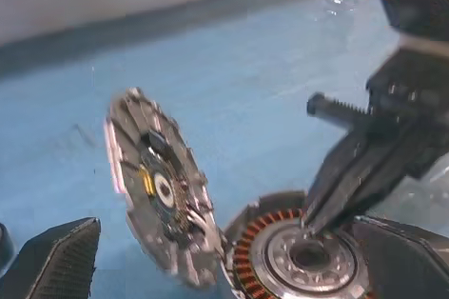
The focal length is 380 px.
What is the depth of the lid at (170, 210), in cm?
17.1
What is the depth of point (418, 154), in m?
0.176
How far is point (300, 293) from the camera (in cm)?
18.0
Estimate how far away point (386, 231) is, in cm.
8.8
